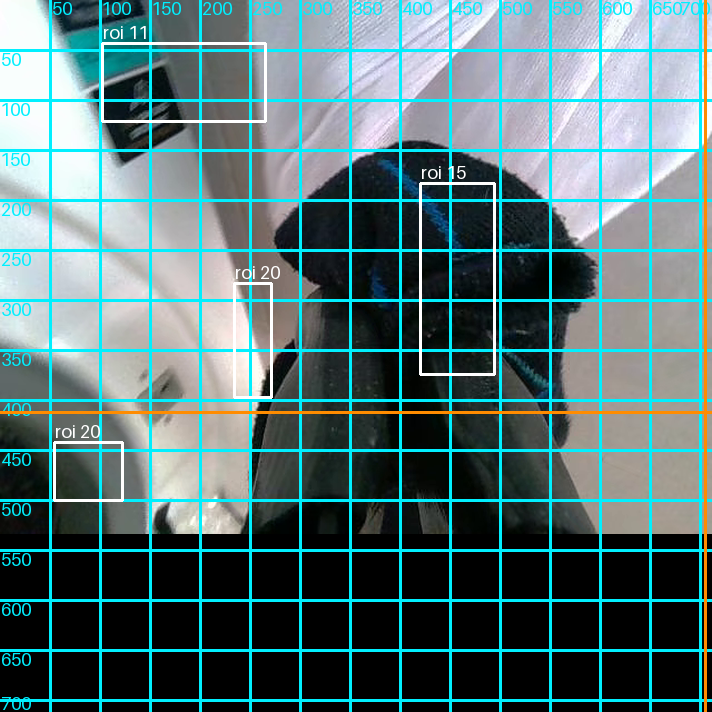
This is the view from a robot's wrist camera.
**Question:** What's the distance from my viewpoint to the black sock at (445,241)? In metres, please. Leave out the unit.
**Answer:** 0.066

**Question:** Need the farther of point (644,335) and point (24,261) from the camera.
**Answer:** point (644,335)

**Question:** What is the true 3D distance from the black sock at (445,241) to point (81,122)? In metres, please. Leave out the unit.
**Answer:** 0.198

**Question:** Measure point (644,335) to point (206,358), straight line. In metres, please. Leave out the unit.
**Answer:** 0.278

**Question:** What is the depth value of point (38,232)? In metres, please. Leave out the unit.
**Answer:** 0.202

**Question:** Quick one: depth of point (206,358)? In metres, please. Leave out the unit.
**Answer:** 0.316

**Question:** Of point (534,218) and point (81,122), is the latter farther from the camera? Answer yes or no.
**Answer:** yes

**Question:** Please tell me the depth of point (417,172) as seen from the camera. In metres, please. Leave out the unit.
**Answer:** 0.072

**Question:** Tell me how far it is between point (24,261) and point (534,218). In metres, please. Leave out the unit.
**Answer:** 0.224

